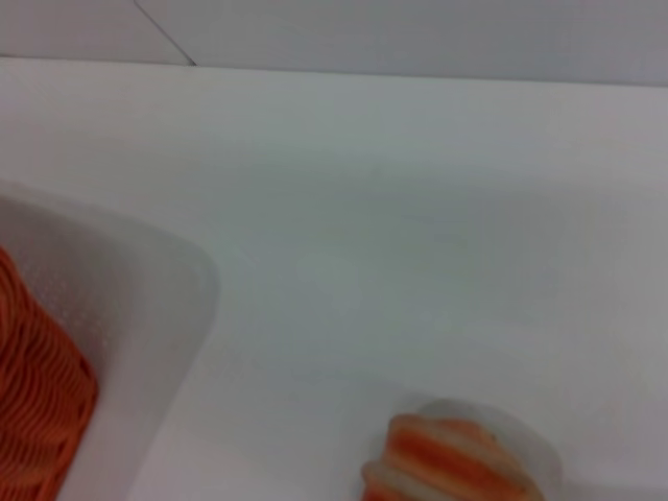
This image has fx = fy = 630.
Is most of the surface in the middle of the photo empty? Yes, the middle of the surface is clear.
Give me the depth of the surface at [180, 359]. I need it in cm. 28.3
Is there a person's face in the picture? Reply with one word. No
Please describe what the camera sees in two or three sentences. The view is mostly a plain, pale surface with a light grey area along the top edge. On the left is a pale shape with a rounded corner and a ribbed, reddish-orange object. At the bottom is part of an orange object with paler stripes, and the picture is a little blurry.
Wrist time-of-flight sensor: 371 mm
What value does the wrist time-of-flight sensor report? It reports 371 mm.
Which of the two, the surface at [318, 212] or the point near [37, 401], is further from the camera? surface at [318, 212]
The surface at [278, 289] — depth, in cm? 27.8
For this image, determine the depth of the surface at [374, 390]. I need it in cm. 24.6
